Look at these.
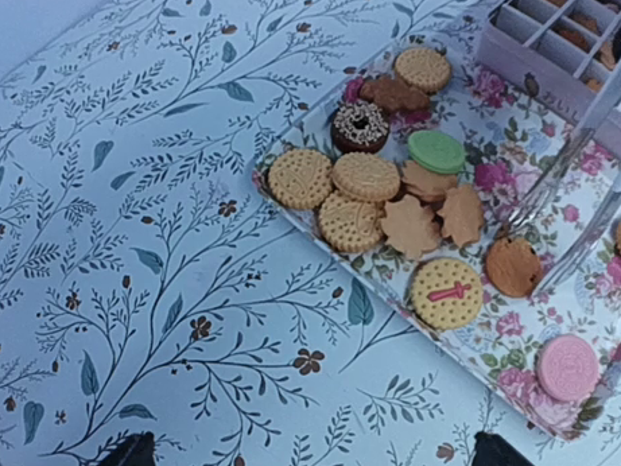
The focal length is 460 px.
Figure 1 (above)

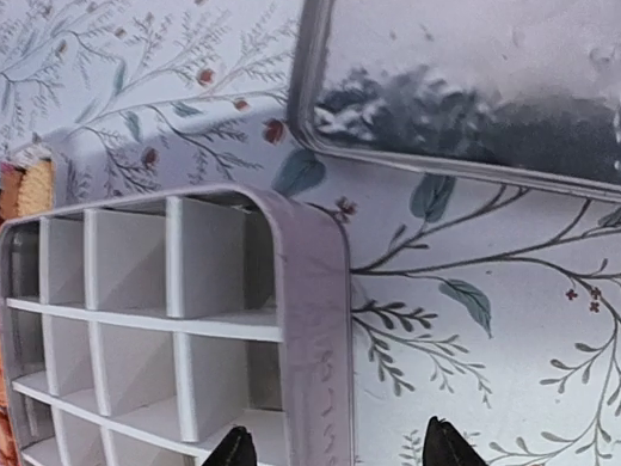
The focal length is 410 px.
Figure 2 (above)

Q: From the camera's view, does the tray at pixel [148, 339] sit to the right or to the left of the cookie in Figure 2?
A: right
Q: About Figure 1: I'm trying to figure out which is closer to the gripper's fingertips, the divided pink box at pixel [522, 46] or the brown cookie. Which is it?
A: the brown cookie
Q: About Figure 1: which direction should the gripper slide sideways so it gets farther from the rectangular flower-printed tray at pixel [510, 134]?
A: left
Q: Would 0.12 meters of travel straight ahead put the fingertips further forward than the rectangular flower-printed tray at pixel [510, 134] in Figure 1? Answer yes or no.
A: no
